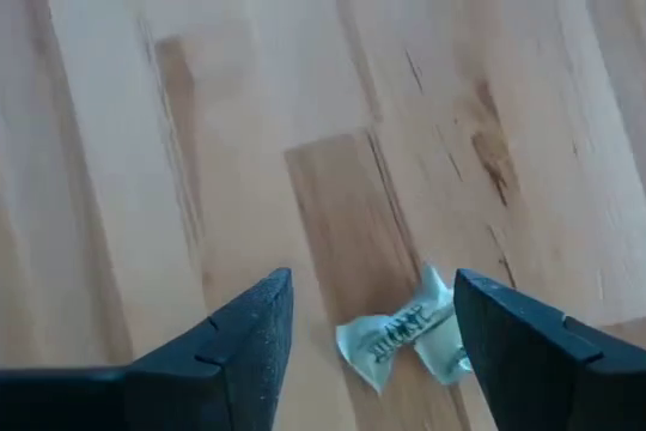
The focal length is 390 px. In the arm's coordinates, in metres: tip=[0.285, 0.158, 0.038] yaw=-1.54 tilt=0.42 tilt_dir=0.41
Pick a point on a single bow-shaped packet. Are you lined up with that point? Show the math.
Single bow-shaped packet: pixel (408, 339)
Where the gripper would land: (389, 265)
Offset right in the picture ~ 0.007 m
Offset up in the picture ~ -0.029 m
Picture right, in the arm's axes = (cos(yaw), sin(yaw)) = (cos(-1.54), sin(-1.54)) = (0.031, -1.000)
Picture up, in the arm's axes = (-sin(yaw), cos(yaw)) = (1.000, 0.031)
Move = offset right * picture right + offset up * picture up = 0.007 * (0.031, -1.000) + (-0.029) * (1.000, 0.031) = (-0.029, -0.008) m
Goal = tip + move = (0.285, 0.158) + (-0.029, -0.008) = (0.256, 0.150) m
Length of the move = sqrt((-0.029)**2 + (-0.008)**2) = 0.030 m
Lined up (within 0.02 m)? 0.030 >= 0.02, so no
